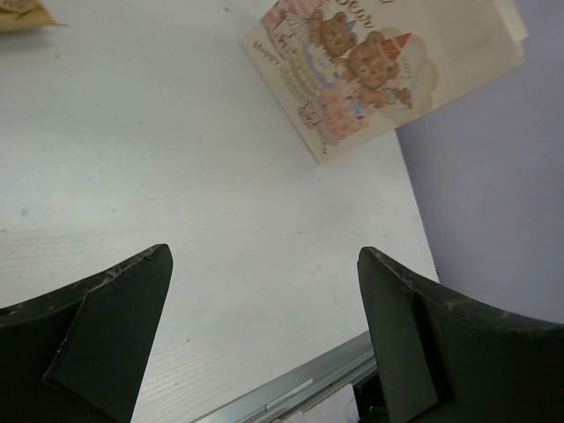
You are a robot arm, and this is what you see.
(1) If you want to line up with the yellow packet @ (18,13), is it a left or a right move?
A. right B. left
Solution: B. left
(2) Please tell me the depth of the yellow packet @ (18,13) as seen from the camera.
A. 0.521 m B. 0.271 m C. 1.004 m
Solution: B. 0.271 m
